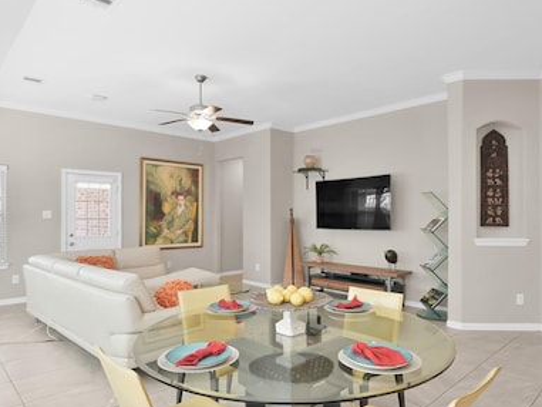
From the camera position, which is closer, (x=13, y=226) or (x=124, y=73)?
(x=124, y=73)

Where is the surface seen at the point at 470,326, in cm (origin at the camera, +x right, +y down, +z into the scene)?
(215, 133, 414)

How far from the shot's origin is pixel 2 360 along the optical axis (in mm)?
3412

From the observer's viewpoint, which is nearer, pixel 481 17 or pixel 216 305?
pixel 216 305

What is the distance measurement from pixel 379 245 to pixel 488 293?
1.74 meters

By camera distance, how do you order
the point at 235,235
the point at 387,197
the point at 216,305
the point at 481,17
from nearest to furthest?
the point at 216,305
the point at 481,17
the point at 387,197
the point at 235,235

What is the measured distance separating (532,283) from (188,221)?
5369 millimetres

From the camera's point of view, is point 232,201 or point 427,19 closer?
point 427,19

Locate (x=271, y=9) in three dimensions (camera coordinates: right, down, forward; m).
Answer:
(0.01, -1.44, 3.00)

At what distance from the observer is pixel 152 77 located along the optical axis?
14.7 feet

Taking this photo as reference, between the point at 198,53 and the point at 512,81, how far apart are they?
328 cm

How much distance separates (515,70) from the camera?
13.5 feet

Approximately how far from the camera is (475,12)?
301cm

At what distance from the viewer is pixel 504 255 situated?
4152 mm

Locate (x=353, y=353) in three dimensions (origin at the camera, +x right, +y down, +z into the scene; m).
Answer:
(0.33, 0.60, 1.53)

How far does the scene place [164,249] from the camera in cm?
694

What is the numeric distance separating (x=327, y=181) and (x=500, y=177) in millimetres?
2505

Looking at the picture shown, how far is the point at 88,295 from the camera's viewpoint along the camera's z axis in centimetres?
327

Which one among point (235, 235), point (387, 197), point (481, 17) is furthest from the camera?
point (235, 235)

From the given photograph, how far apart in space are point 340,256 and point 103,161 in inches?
159

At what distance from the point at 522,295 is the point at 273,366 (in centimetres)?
373

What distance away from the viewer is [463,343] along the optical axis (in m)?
3.72

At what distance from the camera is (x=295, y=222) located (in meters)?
6.81
